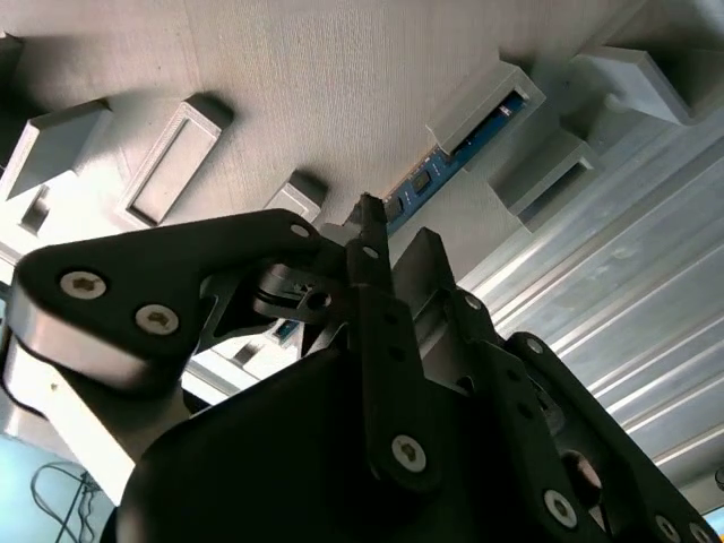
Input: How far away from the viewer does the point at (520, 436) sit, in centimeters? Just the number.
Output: 7.9
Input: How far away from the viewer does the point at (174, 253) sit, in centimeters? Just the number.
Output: 9.0
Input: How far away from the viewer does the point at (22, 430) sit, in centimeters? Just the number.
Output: 8.3
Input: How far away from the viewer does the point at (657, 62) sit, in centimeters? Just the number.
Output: 14.9
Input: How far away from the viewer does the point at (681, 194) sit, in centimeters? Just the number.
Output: 19.4
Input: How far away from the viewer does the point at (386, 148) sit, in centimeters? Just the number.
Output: 18.0
